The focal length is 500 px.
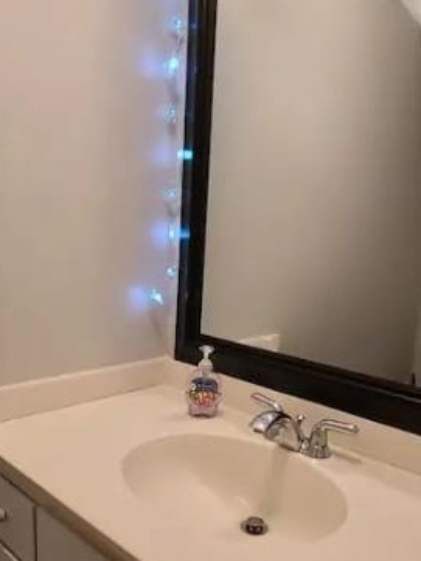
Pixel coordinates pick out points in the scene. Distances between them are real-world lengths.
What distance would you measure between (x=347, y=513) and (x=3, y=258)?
83 centimetres

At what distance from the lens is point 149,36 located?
1.25 m

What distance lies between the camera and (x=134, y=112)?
1.24m

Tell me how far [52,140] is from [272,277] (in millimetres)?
576

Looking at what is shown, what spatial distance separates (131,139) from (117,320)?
0.43 m

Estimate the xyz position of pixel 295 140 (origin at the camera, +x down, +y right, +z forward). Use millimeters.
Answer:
(-301, 190, 1197)

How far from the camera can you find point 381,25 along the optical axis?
107 centimetres

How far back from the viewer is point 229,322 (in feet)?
4.20

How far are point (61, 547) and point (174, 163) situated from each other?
3.09ft

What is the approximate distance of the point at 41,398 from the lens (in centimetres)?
110

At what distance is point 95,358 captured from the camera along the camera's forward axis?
1220 mm

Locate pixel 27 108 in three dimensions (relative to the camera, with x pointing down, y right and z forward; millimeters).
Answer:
(-331, -368, 1057)

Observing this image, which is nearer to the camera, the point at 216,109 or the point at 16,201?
the point at 16,201

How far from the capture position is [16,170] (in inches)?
41.3

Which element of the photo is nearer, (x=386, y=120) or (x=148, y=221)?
(x=386, y=120)

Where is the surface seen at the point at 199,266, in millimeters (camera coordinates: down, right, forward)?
(-24, -31, 1322)

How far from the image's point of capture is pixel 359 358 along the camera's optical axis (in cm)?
102

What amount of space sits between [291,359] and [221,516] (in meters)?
0.38

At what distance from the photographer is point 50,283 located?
1.12 meters

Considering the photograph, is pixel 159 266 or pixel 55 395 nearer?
pixel 55 395

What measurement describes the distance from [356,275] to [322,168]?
25 cm
